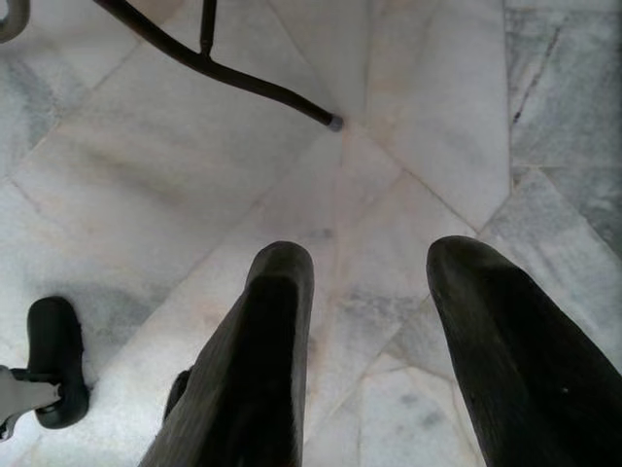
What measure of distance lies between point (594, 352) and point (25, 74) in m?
0.803

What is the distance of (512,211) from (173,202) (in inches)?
22.56

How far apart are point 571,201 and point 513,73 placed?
249 mm

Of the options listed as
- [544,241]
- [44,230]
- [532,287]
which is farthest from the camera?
[544,241]

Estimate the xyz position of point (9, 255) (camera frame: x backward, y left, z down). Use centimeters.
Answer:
(-61.3, 47.3, 4.2)

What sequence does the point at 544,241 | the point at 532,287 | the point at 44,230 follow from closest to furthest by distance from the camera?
1. the point at 532,287
2. the point at 44,230
3. the point at 544,241

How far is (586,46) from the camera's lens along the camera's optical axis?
0.701 meters

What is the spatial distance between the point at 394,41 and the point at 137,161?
0.470 m

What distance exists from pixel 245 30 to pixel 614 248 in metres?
0.740

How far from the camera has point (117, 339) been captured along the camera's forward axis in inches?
24.26

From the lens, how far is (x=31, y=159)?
62.2cm

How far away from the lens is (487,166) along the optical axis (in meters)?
0.684

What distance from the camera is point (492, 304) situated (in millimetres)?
70

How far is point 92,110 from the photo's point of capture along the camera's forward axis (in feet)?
2.066

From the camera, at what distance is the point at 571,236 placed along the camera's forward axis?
68.7cm

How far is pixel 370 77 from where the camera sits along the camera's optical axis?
2.168 ft

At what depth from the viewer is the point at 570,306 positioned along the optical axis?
68.2 cm

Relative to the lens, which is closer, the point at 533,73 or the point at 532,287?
the point at 532,287

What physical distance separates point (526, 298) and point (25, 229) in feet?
2.403

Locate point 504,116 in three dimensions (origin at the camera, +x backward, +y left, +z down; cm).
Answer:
(-69.2, -34.2, -19.9)

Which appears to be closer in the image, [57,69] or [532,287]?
[532,287]

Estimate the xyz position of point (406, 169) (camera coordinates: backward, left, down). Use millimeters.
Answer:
(-665, -161, -100)

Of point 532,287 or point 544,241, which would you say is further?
point 544,241
